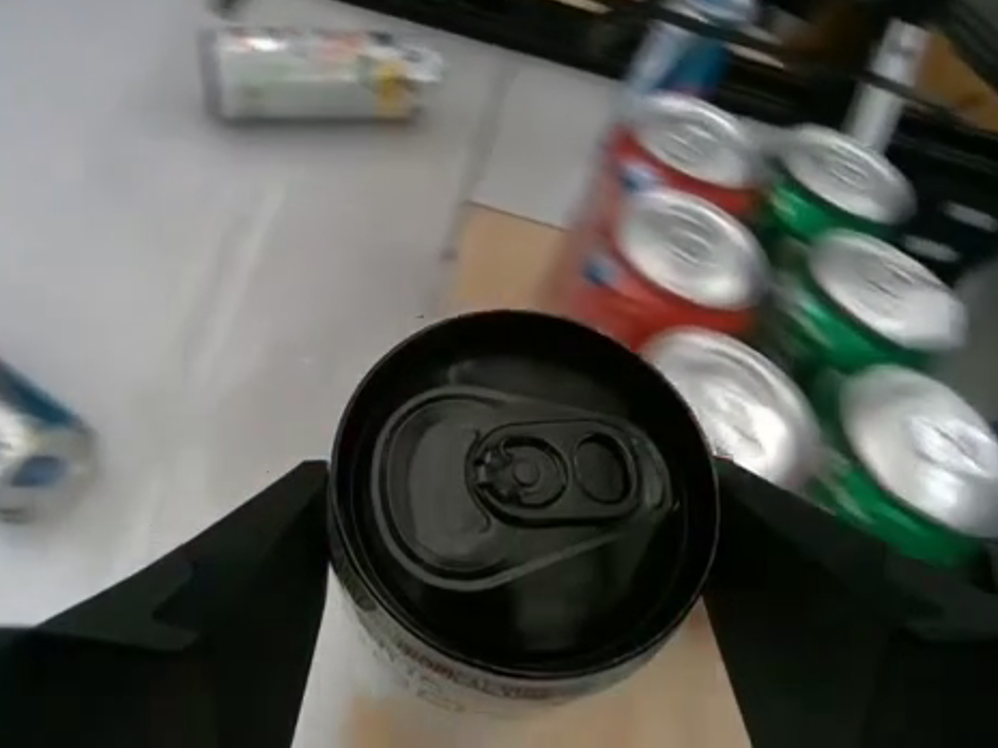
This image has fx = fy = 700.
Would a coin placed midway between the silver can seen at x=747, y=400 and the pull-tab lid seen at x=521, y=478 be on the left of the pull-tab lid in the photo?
no
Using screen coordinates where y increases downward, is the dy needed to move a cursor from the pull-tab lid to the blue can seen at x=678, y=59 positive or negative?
negative
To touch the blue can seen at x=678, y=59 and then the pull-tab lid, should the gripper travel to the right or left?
left
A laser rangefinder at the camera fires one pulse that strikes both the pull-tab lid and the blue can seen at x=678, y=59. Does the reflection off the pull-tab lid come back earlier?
yes
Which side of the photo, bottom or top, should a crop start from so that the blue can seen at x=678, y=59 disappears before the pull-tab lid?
top
